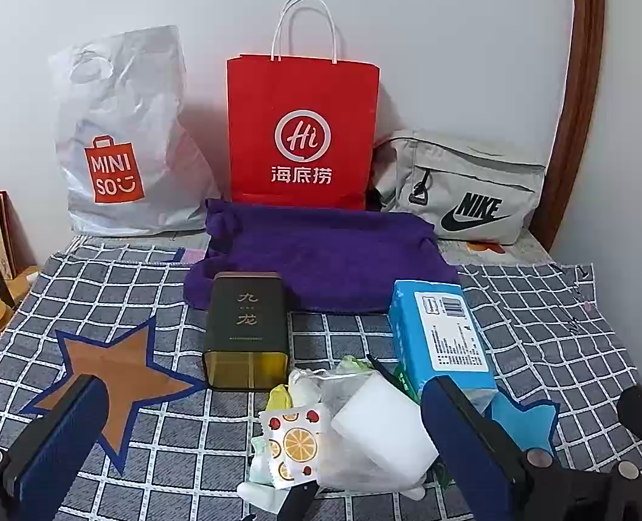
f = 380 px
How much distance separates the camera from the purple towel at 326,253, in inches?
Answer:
22.3 in
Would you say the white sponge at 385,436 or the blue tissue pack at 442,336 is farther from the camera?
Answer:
the blue tissue pack
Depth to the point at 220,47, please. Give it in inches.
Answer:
22.1 in
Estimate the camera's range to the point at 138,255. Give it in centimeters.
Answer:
50.8 cm
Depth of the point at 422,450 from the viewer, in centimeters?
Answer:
23.8 cm
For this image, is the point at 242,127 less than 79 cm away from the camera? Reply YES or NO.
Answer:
YES
